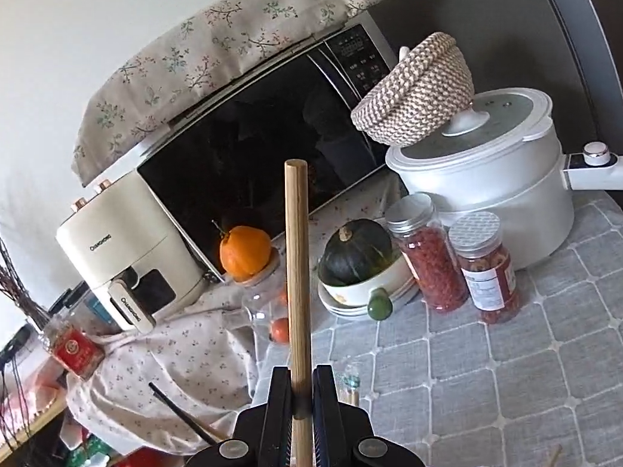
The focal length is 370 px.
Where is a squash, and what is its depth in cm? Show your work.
Location: (359, 249)
Endpoints: (339, 228), (366, 279)
Size in the image = √((366 - 339)² + (279 - 228)²) = 58 px
Real size ≈ 8.2 cm
Depth = focal length · real size / size in the image = 370 · 8.2 / 58 = 52.3 cm
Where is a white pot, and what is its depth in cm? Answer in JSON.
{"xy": [499, 158], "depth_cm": 32.0}
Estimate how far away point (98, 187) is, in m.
0.63
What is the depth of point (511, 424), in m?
0.28
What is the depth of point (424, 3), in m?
0.53
